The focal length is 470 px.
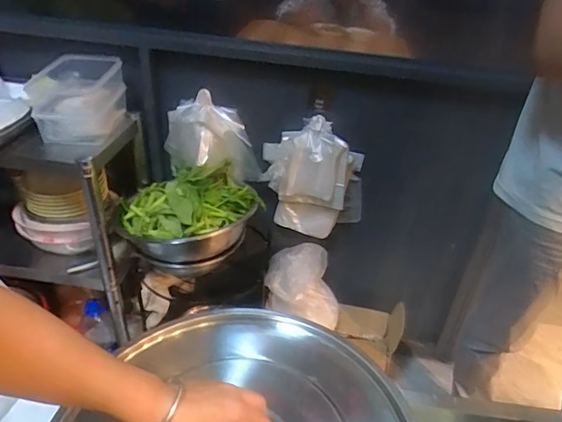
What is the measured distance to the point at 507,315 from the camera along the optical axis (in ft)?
3.37

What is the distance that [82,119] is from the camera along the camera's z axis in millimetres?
1076

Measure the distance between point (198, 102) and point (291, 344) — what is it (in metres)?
0.79

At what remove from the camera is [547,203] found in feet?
2.88

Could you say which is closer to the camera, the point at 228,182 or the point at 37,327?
the point at 37,327

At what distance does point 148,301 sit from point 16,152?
1.716 feet

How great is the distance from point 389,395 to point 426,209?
1.05m

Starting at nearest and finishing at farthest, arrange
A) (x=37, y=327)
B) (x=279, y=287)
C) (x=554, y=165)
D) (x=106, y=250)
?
(x=37, y=327) → (x=554, y=165) → (x=106, y=250) → (x=279, y=287)

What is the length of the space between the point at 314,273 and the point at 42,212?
0.73 meters

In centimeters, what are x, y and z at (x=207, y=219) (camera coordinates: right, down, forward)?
(-17.7, 2.0, 114.4)

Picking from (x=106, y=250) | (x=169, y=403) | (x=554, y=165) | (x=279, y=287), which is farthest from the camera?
(x=279, y=287)

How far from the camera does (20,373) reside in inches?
15.31

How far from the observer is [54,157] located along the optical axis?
1.05 m

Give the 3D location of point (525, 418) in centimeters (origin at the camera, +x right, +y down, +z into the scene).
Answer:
(30.4, 25.8, 57.6)

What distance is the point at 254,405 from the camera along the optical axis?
48.6cm

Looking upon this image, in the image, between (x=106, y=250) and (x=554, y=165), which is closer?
(x=554, y=165)

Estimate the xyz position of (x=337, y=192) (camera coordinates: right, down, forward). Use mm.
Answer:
(155, -50, 1291)

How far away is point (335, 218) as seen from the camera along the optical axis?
1.32 metres

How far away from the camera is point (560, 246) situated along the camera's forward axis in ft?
2.92

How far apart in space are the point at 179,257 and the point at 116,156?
363 mm

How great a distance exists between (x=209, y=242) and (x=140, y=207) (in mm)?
207

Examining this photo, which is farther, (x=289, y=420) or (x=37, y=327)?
(x=289, y=420)

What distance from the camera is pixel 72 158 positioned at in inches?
40.65
